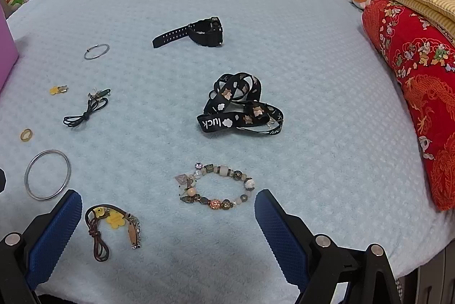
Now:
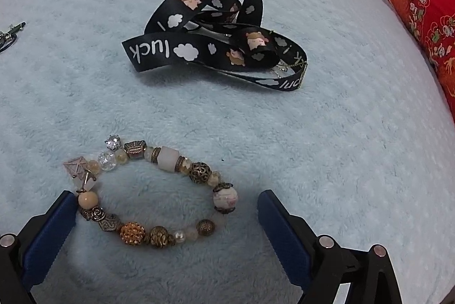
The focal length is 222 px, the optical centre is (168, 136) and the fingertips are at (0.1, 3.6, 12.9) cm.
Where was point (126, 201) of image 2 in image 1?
[208, 190]
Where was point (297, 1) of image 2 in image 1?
[284, 67]
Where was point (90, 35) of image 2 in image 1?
[167, 106]
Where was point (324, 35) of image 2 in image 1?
[299, 92]
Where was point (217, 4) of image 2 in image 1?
[238, 92]
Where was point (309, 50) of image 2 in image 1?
[287, 107]
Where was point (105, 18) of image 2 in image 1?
[172, 94]
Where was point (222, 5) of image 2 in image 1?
[241, 91]
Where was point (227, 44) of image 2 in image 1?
[243, 113]
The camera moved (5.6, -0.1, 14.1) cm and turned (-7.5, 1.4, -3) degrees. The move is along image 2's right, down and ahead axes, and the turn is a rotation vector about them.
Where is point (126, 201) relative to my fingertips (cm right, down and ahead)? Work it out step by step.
In image 1: (208, 190)
Lens distortion: small
With the camera's turn undone = (208, 190) rotated by (7.5, -1.4, 3) degrees = (200, 162)
Parallax in x = 200 - 126 = 74 px
Pixels from centre = 200 - 168 = 32 px
Depth = (focal length × move right - pixels from centre × move ahead) / parallax = (222 × 5.6 - 32 × 14.1) / 74 = (1243.2 - 451.2) / 74 = 792 / 74 = 10.7 cm
Right of the camera = (x - centre x) × depth / focal length = (126 - 168) × 10.7 / 222 = -2.0 cm
Down from the camera = (y - centre y) × depth / focal length = (201 - 136) × 10.7 / 222 = 3.1 cm
From the fingertips = (right, down, depth) - fingertips = (-2.0, 3.1, 10.7) - (0.1, 3.6, 12.9) = (-2.1, -0.5, -2.2) cm
Between the fingers? maybe
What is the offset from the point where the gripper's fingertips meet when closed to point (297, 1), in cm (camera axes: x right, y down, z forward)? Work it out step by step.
In image 1: (284, 67)
Lens distortion: too large to triangulate
Estimated depth ≈ 18.7 cm
Right of the camera ≈ 14.8 cm
Down from the camera ≈ -15.4 cm
From the fingertips = (right, down, depth) - fingertips = (14.8, -15.4, 18.7) - (0.1, 3.6, 12.9) = (14.7, -19.0, 5.8) cm
Between the fingers? no
